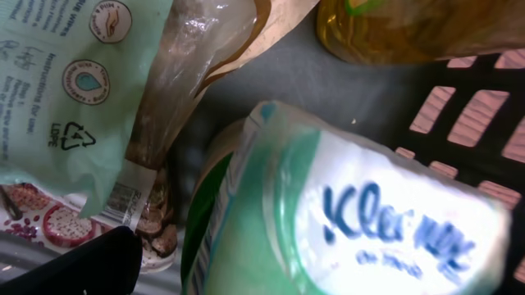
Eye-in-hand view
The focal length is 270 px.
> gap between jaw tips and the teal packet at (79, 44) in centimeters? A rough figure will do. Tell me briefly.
8 cm in a straight line.
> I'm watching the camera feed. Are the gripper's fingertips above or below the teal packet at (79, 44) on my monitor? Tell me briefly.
In the 2D image, the gripper's fingertips are below the teal packet at (79, 44).
